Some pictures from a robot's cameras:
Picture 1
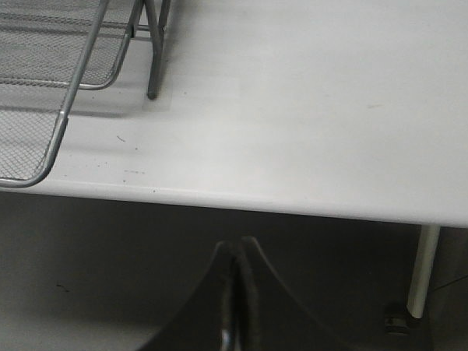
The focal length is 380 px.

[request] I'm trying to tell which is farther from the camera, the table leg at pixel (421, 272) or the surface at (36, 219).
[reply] The surface at (36, 219).
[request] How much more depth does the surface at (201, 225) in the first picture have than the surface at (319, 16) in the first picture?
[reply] About 58.2 centimetres.
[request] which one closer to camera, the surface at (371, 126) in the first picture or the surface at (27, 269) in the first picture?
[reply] The surface at (371, 126) in the first picture.
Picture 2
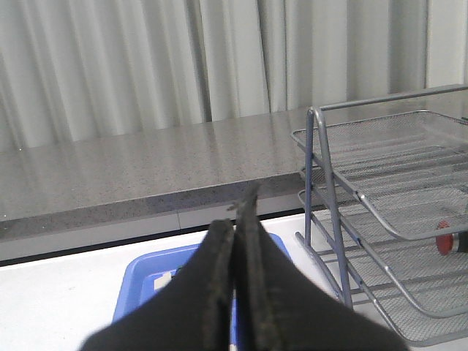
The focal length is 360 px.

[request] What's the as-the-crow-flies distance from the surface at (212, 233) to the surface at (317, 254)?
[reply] About 51.8 centimetres.
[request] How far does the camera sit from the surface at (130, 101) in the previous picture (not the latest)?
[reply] About 42.2 centimetres.
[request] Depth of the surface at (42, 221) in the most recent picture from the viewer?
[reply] About 68.5 centimetres.
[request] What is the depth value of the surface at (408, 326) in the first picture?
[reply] About 98.7 centimetres.
